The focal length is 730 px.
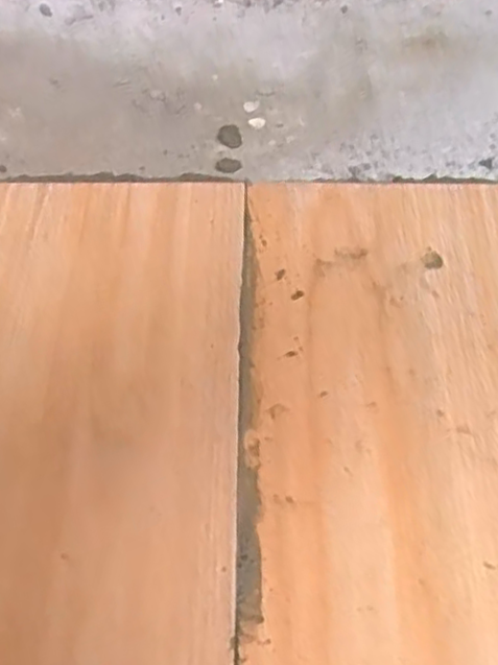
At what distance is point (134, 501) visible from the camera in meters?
0.48

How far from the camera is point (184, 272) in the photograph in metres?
0.56

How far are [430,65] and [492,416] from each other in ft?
1.37

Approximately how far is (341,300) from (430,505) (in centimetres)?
15.9

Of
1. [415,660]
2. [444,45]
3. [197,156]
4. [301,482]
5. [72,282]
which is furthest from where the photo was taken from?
[444,45]

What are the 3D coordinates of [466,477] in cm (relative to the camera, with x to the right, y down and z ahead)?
(13.9, 9.2, 48.7)

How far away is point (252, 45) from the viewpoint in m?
0.77

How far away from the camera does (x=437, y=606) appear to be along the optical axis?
448 millimetres

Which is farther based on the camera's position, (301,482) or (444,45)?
(444,45)

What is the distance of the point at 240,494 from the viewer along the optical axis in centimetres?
47.5

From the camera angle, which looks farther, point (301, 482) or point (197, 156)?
point (197, 156)

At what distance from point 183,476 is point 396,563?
0.14 meters

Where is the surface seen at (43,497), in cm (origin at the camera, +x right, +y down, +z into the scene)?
(-13.3, 10.5, 48.1)

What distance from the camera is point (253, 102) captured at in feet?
2.37

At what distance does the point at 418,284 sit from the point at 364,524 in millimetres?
188

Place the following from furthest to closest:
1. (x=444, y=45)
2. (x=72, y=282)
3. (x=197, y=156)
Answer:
(x=444, y=45) → (x=197, y=156) → (x=72, y=282)

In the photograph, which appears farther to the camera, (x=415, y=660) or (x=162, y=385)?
(x=162, y=385)

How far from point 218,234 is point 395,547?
0.26 meters

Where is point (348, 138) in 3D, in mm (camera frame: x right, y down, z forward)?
(95, -187, 692)

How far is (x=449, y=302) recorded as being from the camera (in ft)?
1.82

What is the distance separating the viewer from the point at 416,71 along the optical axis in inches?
29.48

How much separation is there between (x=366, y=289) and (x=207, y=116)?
272 millimetres

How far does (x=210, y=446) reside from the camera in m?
0.49
